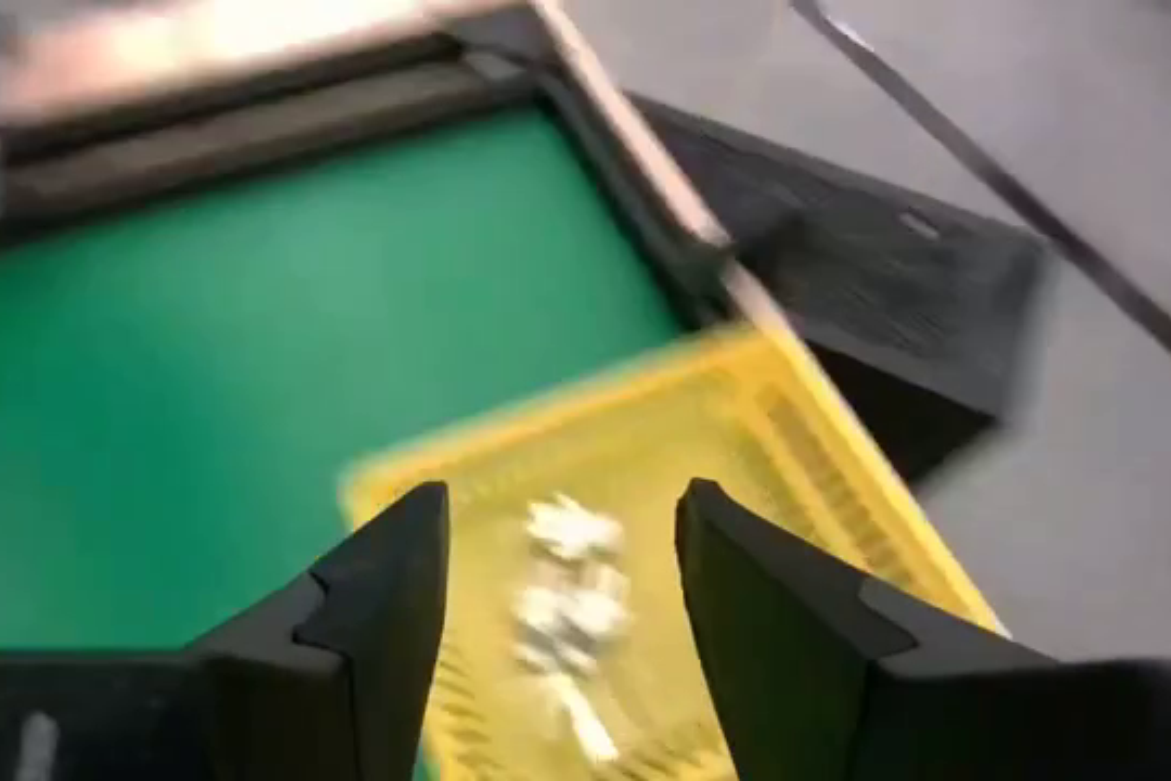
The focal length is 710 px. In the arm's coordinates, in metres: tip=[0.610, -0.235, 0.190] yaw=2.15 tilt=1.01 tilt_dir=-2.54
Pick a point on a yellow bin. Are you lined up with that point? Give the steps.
Yellow bin: at (721, 411)
Where the gripper would land if lowered vertically: (541, 725)
Offset right in the picture ≈ 0.069 m
Offset up in the picture ≈ 0.100 m
Picture right, in the arm's axes = (cos(yaw), sin(yaw)) = (cos(2.15), sin(2.15)) = (-0.547, 0.837)
Picture up, in the arm's axes = (-sin(yaw), cos(yaw)) = (-0.837, -0.547)
Move = offset right × picture right + offset up × picture up = 0.069 × (-0.547, 0.837) + 0.100 × (-0.837, -0.547) = (-0.121, 0.003) m
Goal = tip + move = (0.610, -0.235) + (-0.121, 0.003) = (0.489, -0.232) m
Length of the move = √((-0.121)² + 0.003²) = 0.121 m
Lined up (within 0.02 m)? 0.121 ≥ 0.02, so no
